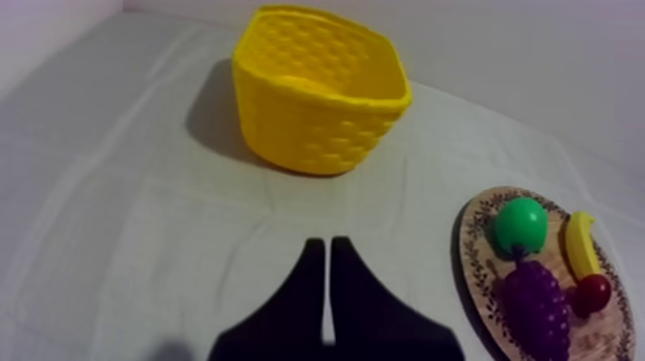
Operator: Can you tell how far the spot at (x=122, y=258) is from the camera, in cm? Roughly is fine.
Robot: Around 28 centimetres.
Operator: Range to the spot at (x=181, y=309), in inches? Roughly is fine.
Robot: Looks like 11 inches.
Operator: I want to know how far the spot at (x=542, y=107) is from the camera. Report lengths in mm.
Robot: It's about 690 millimetres away.
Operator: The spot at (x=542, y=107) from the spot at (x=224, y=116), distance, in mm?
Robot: roughly 652 millimetres
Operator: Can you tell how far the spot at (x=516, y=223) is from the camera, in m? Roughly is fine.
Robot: 0.39 metres.
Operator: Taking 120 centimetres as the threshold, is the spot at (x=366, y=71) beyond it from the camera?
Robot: nope
